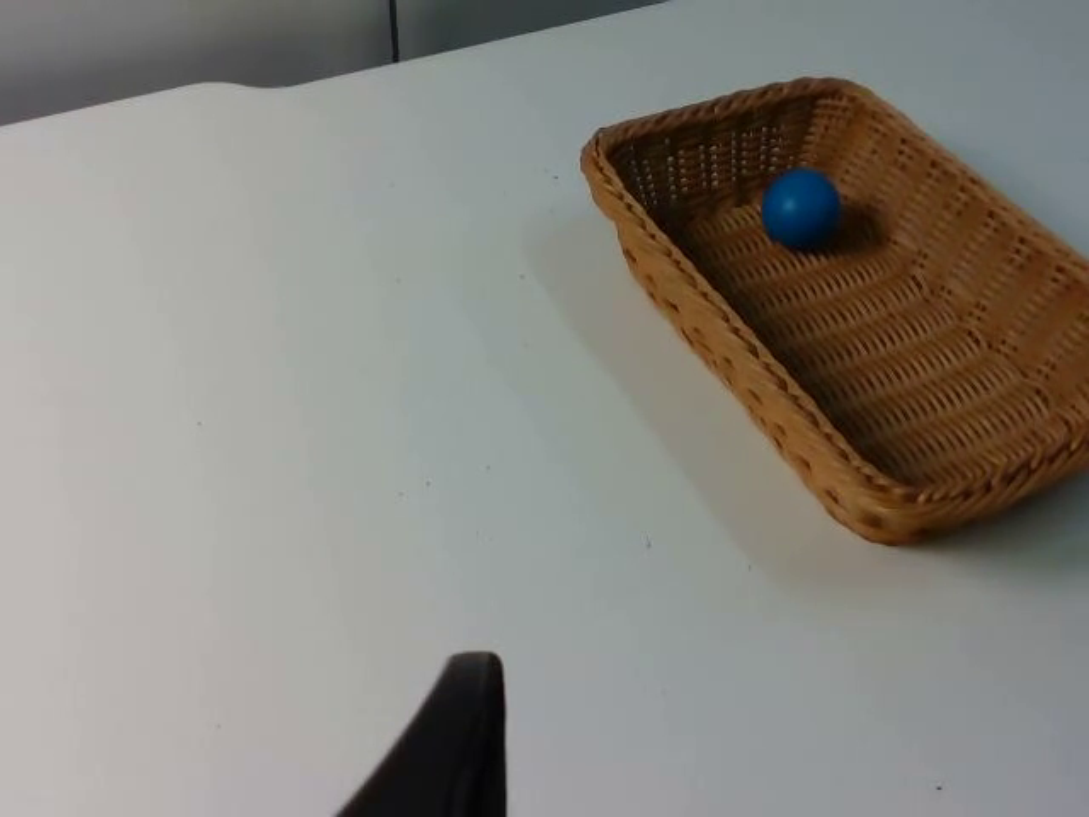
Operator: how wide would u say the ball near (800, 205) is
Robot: Approx. 0.047 m
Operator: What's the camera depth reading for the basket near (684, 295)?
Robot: Approx. 0.536 m
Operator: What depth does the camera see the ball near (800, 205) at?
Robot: Approx. 0.614 m
